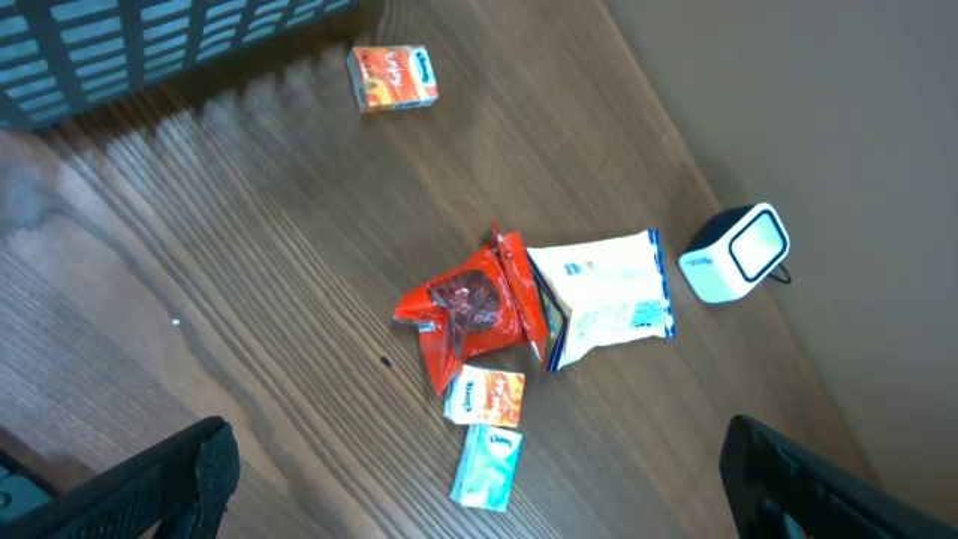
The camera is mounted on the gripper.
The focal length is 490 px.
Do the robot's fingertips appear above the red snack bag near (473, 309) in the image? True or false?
False.
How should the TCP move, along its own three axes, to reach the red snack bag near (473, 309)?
Left by 5 millimetres, down by 150 millimetres, forward by 304 millimetres.
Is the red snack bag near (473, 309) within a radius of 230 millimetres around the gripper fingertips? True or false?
False.
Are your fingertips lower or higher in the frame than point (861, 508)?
Higher.
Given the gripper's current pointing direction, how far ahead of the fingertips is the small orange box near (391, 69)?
Around 399 millimetres.
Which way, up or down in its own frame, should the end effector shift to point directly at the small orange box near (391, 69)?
Up.
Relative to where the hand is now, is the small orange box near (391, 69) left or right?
Left.
